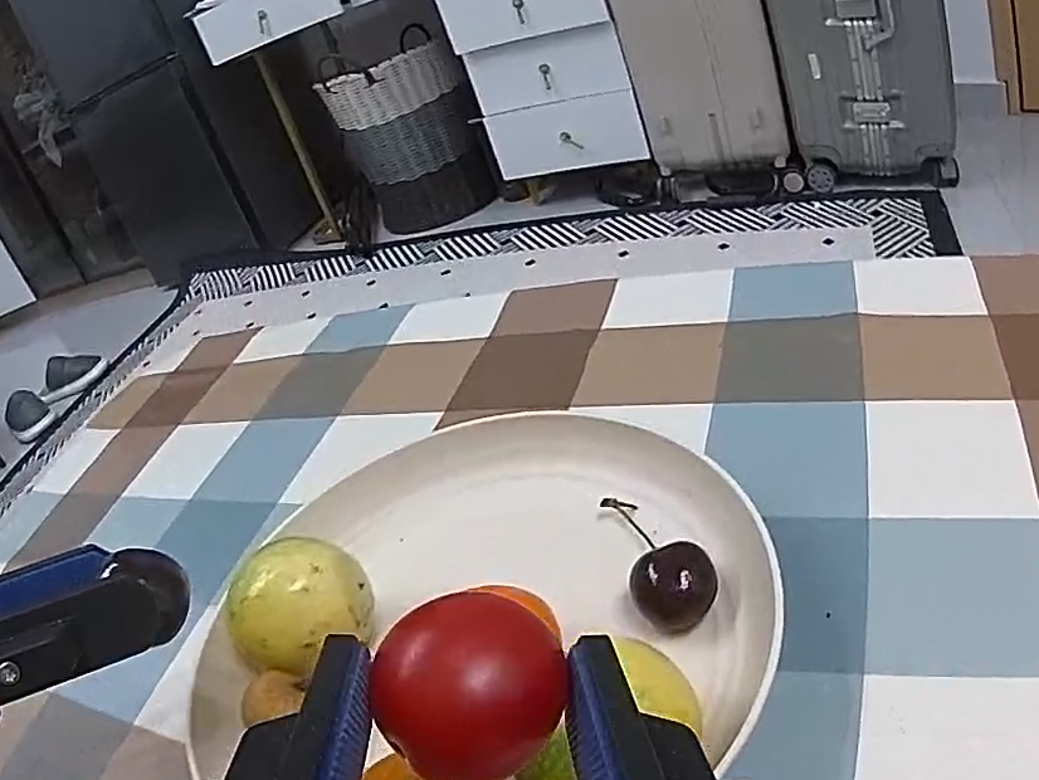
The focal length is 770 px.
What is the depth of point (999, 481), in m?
0.25
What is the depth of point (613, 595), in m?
0.27
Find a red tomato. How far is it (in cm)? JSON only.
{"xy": [467, 688], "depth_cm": 11.5}
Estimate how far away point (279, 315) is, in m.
1.97
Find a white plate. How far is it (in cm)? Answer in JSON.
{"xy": [488, 501], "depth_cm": 33.1}
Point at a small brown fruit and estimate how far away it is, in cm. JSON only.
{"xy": [272, 693], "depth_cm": 25.3}
